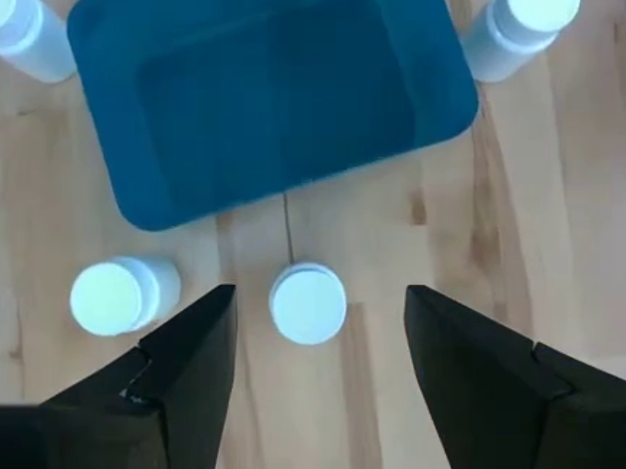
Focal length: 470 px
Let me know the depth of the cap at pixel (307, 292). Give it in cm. 22.4 centimetres.
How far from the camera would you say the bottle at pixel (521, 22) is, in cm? 22.6 centimetres.
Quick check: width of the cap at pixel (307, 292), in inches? 1.4 inches.
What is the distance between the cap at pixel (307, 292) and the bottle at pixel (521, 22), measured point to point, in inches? 6.6 inches.
